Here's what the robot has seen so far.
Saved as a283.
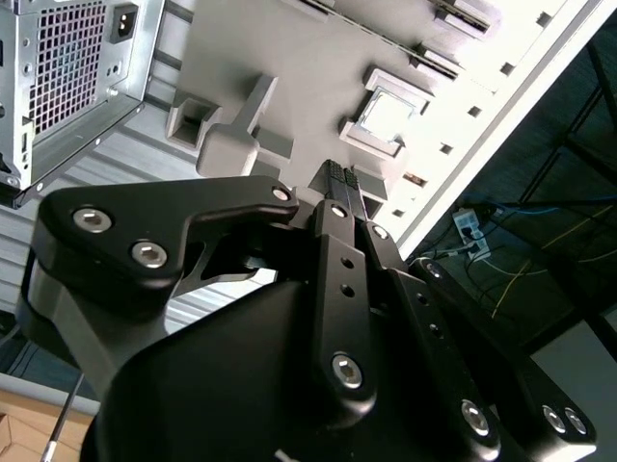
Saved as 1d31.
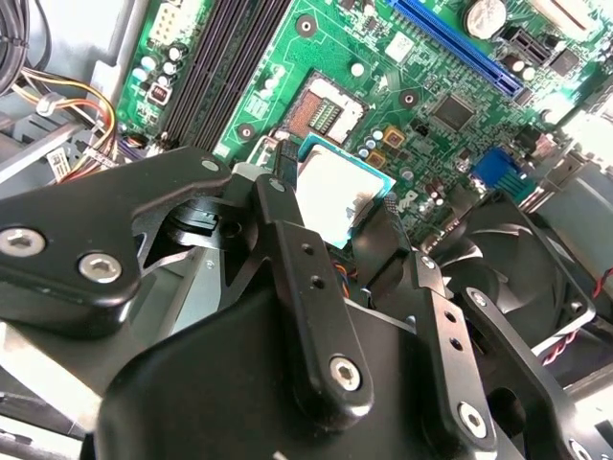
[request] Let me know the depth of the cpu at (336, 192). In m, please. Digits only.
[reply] 0.145
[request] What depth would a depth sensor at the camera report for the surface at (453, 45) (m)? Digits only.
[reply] 0.208
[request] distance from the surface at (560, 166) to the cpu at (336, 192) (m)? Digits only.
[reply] 0.152
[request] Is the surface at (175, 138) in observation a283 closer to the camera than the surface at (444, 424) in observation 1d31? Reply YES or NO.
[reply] NO
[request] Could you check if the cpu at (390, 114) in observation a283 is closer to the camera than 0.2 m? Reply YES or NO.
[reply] NO
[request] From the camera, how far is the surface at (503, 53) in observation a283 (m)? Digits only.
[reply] 0.305
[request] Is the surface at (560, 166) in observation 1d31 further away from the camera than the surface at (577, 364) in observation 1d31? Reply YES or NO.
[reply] YES
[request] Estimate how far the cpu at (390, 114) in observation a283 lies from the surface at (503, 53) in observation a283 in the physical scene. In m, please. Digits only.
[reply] 0.101
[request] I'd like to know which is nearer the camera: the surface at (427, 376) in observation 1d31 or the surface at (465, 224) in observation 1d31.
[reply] surface at (427, 376) in observation 1d31
